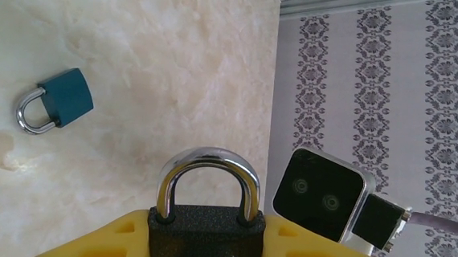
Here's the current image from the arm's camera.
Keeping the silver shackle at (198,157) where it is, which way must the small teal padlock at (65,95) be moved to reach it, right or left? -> Right
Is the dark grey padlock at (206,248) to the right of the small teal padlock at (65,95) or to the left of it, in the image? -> Right
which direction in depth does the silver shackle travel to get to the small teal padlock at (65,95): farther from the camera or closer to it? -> Farther
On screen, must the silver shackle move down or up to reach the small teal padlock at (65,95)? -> Up
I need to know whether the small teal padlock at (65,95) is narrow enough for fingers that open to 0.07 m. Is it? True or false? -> True
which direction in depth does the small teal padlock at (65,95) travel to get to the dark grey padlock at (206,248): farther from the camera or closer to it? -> Closer
